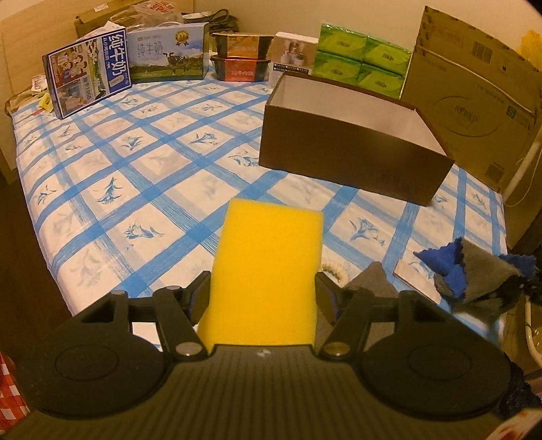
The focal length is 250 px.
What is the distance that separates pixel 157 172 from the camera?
40.8 cm

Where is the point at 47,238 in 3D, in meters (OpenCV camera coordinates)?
(-0.342, 0.037, 0.289)

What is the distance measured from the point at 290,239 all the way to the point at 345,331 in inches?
3.62

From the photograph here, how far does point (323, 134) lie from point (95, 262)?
1.247 feet

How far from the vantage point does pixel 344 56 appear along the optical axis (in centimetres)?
57.5

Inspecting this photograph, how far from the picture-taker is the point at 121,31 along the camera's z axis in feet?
1.806

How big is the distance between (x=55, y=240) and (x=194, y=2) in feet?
6.189

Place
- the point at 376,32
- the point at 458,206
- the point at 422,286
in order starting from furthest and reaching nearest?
the point at 376,32
the point at 458,206
the point at 422,286

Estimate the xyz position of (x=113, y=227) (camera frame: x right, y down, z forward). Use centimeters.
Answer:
(-21.5, 1.8, 31.9)

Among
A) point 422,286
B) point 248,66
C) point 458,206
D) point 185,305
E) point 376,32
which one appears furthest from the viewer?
point 376,32

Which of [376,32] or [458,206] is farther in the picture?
[376,32]

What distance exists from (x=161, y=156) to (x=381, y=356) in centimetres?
46.9

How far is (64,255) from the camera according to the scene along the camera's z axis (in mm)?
274

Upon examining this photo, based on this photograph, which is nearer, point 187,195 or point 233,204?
point 233,204

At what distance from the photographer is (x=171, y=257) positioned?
0.301 m

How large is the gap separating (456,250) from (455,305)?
0.281 feet

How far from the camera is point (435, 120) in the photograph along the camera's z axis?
549 mm

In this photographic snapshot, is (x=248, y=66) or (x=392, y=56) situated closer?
(x=392, y=56)

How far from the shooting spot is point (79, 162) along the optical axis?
410 millimetres

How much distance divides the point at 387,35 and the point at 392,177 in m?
0.967

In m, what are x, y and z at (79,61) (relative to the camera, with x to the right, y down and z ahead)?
(-0.543, -0.453, 0.488)

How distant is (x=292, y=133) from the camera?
384 millimetres

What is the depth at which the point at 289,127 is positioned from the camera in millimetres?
378
